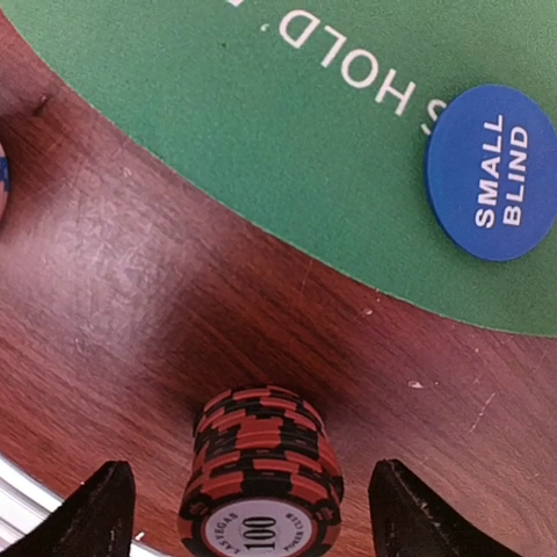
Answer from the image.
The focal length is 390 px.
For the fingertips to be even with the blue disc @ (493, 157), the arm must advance 3.0 centimetres.
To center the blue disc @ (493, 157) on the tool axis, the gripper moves 6.4 centimetres right and 8.1 centimetres up.
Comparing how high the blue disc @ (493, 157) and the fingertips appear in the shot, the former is higher.
